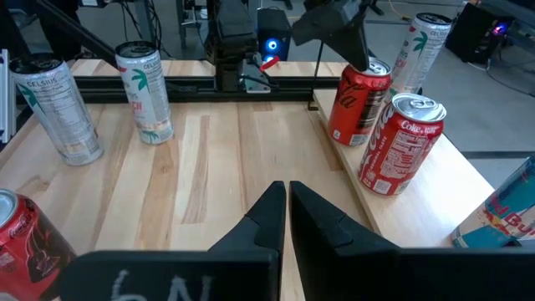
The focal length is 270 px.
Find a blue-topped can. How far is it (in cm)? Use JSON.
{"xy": [500, 222], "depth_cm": 25.3}
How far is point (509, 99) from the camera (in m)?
2.39
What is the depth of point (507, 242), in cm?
25.4
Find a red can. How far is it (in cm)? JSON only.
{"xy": [410, 126], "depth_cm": 27.9}
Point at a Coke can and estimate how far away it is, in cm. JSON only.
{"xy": [363, 86], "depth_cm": 34.7}
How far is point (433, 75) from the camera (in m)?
2.65
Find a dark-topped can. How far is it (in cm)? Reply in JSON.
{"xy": [136, 53], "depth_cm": 36.3}
